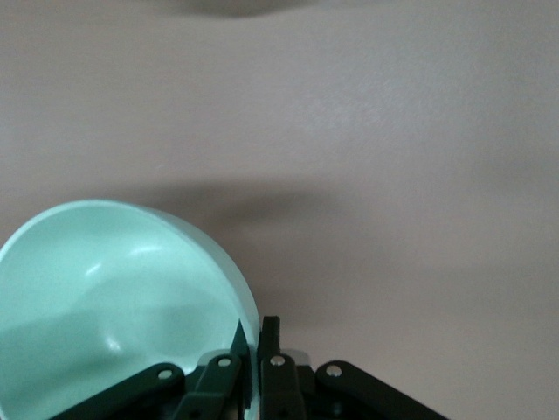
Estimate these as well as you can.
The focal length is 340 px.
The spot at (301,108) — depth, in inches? 9 in.
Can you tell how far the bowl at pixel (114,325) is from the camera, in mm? 198 mm.
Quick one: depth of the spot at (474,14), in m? 0.21 m.
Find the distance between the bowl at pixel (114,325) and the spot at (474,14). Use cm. 29 cm.
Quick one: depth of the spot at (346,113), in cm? 22 cm.
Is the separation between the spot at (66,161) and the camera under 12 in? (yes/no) Yes.
